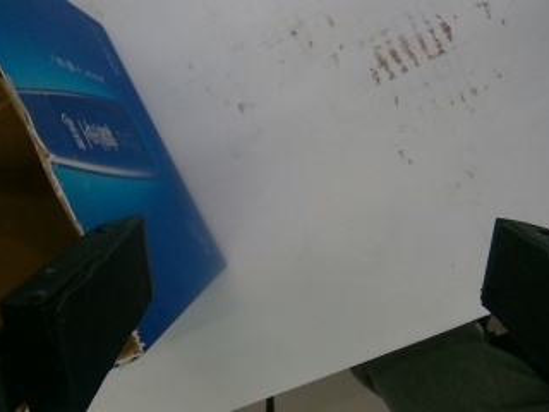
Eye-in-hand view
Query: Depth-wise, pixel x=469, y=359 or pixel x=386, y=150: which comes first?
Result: Pixel x=386, y=150.
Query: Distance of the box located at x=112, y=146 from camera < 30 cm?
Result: Yes.
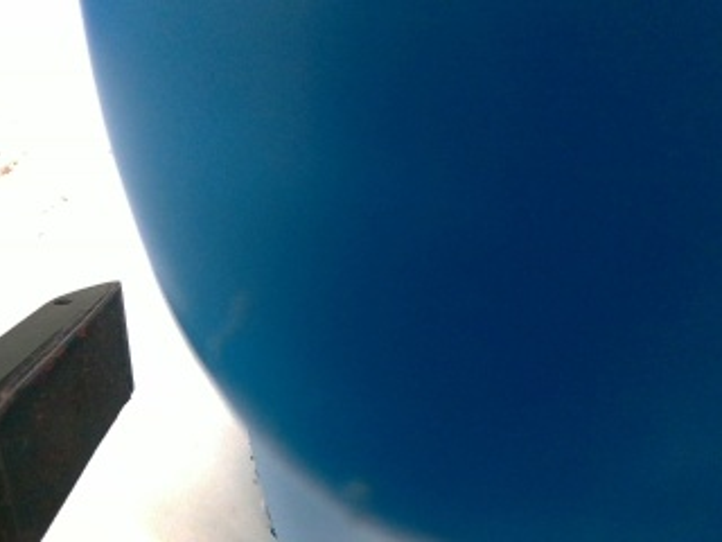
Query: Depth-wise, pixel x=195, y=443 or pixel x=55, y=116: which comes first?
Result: Pixel x=195, y=443.
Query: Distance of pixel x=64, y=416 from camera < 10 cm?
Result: Yes.
